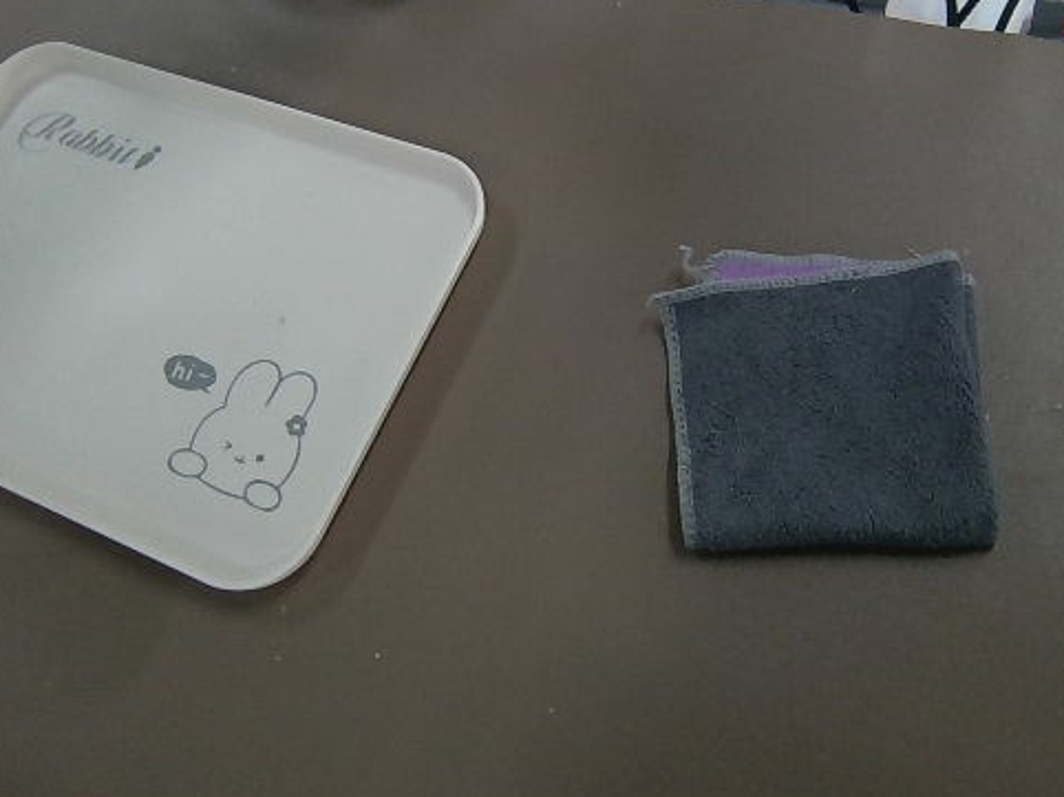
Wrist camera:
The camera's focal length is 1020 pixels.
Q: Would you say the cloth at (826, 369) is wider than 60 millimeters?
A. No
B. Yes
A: B.
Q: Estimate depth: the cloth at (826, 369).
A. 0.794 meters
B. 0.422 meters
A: B.
